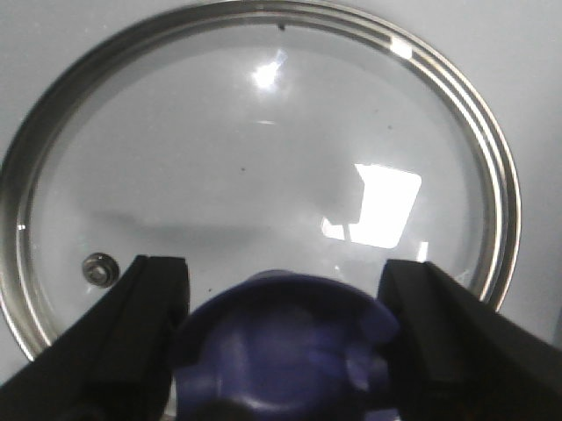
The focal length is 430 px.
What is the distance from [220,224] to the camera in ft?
0.499

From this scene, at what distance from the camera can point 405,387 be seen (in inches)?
3.40

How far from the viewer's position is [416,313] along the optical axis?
0.092 m

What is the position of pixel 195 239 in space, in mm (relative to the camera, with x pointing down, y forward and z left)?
(17, 153, 31)

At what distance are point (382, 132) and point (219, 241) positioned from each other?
68 mm

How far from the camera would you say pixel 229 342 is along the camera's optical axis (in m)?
0.101

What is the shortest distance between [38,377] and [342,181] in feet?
0.353

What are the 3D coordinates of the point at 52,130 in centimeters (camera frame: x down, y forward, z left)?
(-1.9, 13.2, 7.0)

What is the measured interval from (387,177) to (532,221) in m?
0.064

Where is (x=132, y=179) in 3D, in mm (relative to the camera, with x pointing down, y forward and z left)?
(-4, 142, 49)

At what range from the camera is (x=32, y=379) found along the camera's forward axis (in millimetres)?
69

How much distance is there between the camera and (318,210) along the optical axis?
0.507 feet

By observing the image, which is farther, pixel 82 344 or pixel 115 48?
pixel 115 48

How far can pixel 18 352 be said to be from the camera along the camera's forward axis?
0.518ft

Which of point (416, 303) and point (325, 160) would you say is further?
point (325, 160)

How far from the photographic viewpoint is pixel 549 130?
155mm

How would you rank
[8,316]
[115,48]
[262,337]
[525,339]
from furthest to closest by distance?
[8,316]
[115,48]
[262,337]
[525,339]

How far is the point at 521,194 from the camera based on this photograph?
0.535 ft

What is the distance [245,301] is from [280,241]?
6.0cm

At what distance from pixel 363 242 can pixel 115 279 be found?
8.7 cm

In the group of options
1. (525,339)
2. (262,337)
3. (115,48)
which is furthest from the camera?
(115,48)

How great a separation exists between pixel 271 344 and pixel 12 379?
0.053 metres

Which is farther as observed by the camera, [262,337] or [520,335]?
[262,337]
